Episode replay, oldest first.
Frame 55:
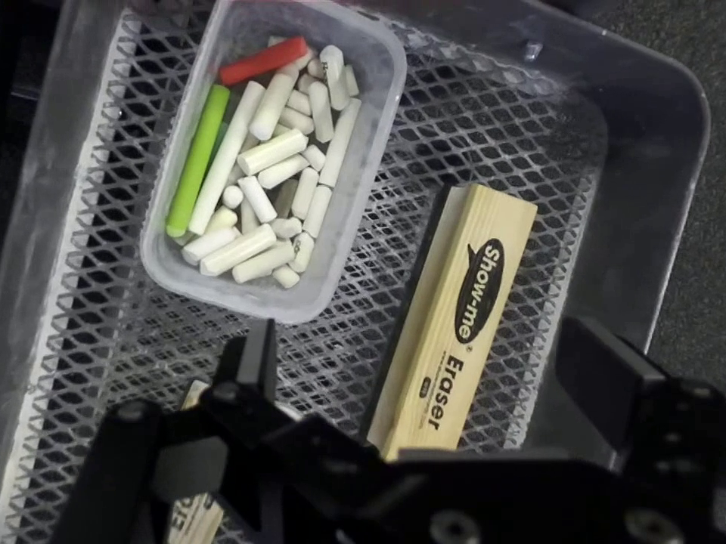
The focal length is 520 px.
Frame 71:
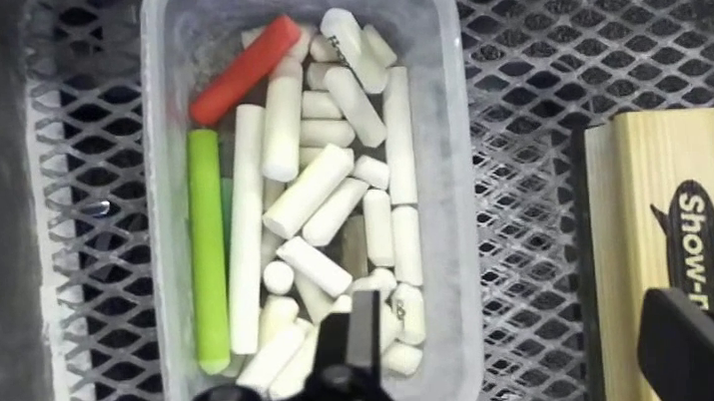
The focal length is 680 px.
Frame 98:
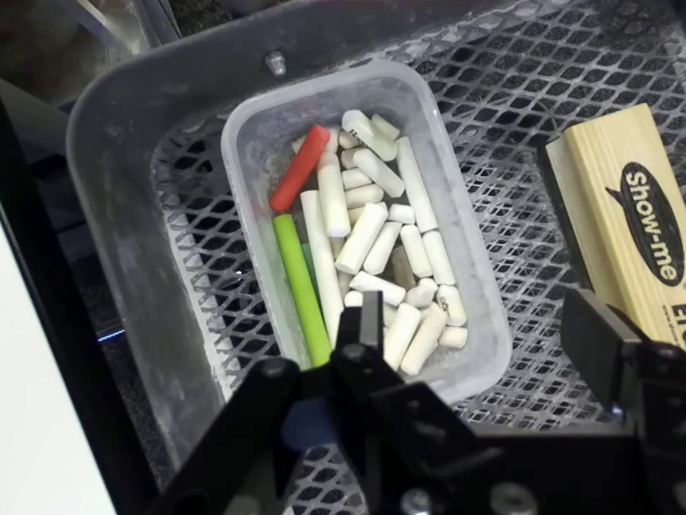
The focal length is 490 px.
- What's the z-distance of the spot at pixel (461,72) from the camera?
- 24.6 cm
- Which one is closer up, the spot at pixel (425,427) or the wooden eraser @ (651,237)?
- the spot at pixel (425,427)
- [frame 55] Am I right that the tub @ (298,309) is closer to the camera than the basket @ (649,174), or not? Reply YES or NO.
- YES
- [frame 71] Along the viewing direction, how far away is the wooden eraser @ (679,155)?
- 21.8 cm
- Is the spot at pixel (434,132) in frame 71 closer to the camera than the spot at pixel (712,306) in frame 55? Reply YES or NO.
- YES
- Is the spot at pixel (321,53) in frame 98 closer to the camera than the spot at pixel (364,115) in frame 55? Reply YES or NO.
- YES
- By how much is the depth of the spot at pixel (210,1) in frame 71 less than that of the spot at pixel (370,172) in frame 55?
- 3.8 cm
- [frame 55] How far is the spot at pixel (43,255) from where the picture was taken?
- 22.6 cm
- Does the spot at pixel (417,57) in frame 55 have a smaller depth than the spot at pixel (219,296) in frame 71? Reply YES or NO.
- NO
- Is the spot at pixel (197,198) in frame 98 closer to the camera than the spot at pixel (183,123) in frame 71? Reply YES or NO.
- NO
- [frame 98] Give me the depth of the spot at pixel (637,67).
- 24.2 cm
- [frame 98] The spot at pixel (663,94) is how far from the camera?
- 24.0 cm
